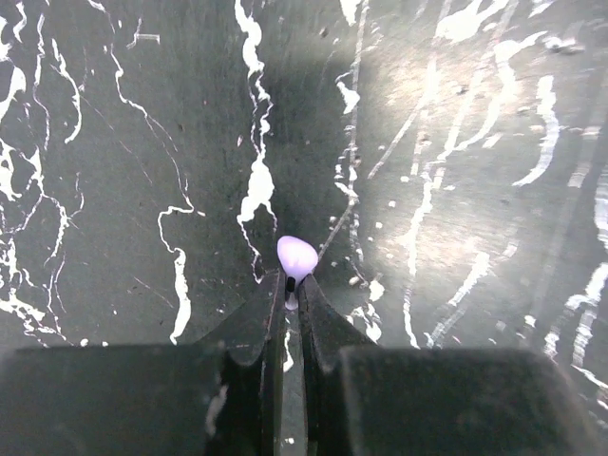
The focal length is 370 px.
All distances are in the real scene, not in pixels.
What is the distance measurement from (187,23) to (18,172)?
10.4cm

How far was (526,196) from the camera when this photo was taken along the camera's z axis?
0.148 m

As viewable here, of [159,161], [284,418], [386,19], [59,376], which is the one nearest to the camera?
[59,376]

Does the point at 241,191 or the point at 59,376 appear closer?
the point at 59,376

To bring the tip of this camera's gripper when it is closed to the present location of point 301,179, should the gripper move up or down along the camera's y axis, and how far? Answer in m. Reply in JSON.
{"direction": "up", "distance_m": 0.040}

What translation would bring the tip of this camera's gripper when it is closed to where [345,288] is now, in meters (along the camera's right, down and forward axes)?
(0.024, 0.007, 0.020)

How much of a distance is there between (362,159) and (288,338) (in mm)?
92

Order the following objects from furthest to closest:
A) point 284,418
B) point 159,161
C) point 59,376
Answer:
point 284,418 > point 159,161 > point 59,376

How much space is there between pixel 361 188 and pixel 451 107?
0.045 metres

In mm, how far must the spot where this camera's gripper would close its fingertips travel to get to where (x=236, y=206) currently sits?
40

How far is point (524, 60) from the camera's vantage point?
13.3 cm

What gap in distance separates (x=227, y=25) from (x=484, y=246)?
0.446 ft

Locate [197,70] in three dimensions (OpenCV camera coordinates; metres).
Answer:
(-0.039, -0.063, 0.146)

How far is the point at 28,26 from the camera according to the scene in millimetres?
148

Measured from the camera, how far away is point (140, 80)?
15.0 centimetres

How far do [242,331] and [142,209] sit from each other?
0.106 meters

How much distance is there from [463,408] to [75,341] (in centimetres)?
21.7

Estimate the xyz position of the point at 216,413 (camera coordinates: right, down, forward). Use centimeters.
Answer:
(-0.8, 1.8, 3.6)

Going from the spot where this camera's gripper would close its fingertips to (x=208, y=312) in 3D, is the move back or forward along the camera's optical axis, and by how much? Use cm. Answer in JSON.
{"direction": "forward", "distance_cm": 3.2}

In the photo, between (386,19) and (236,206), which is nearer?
(386,19)

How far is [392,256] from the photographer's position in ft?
0.531

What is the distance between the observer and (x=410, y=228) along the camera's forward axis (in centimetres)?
15.7

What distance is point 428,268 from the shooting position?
16.2 centimetres

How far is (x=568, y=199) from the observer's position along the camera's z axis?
14.6cm

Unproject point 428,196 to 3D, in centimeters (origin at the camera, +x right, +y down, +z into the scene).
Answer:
(5.4, -1.4, 15.2)

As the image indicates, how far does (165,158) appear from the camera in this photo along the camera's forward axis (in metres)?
0.159
